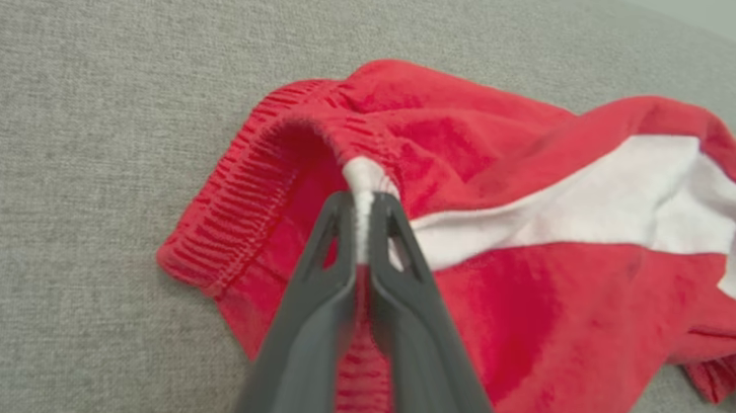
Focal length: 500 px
Which has the lower depth value, the spot at [342, 9] or the spot at [135, 406]?
The spot at [135, 406] is closest.
Which has the lower depth value, the spot at [69, 356] or the spot at [696, 356]?
The spot at [69, 356] is closest.
Where along the depth axis is the elastic waistband at [250, 176], counting from the camera? A rough figure will do.
Depth: 13 cm.
Along the viewing direction, how far away is the spot at [232, 170]? A rough figure will do.
About 13 cm from the camera.
Could you estimate how far the spot at [12, 88] is from the camera? A rough figure will do.
Somewhere near 14 cm.
Any idea how far the spot at [69, 356] is from the elastic waistband at [250, 176]? A rough figure will do.
Approximately 6 cm.
For this image, determine the depth of the spot at [526, 212]. A rough figure will do.
Depth: 13 cm.
